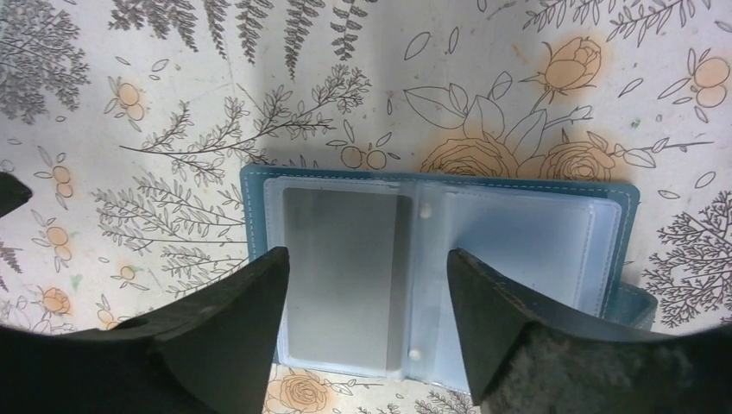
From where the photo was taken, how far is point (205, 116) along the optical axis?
0.162 meters

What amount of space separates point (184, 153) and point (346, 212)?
3.20 inches

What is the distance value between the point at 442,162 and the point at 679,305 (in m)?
0.114

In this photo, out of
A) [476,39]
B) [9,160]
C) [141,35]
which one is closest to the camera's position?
[476,39]

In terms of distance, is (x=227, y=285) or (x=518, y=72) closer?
(x=227, y=285)

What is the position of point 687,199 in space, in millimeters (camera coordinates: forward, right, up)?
(138, 119, 4)

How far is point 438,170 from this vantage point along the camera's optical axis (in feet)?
0.496

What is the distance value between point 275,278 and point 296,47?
89 millimetres

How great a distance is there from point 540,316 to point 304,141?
0.113m

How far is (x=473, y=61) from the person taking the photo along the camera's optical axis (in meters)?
0.137

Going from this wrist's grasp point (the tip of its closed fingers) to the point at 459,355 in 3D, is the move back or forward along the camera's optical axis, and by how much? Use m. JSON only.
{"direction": "forward", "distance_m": 0.019}

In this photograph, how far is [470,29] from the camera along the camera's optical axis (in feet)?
0.438

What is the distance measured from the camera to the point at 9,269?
0.212m

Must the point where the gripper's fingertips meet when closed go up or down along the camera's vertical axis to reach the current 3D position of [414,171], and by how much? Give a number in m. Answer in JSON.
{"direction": "up", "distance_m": 0.035}

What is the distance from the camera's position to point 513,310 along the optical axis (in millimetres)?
85

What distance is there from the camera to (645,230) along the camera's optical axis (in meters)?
0.144

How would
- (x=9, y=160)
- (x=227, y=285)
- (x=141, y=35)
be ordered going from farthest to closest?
(x=9, y=160)
(x=141, y=35)
(x=227, y=285)

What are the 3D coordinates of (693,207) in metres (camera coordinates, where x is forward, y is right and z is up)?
(0.139, 0.122, 0.001)

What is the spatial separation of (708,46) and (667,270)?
0.082 metres

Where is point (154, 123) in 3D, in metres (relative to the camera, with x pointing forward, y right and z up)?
(0.167, -0.097, 0.040)

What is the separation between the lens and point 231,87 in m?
0.156

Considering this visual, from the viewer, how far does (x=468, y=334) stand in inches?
4.67

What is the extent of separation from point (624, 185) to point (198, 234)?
0.186 m

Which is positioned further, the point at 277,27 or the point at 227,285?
the point at 277,27

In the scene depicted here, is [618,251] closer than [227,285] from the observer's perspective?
No

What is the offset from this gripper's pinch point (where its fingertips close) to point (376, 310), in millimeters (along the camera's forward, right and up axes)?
(18, 4, -26)

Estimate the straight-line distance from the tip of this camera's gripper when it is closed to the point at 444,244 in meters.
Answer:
0.032
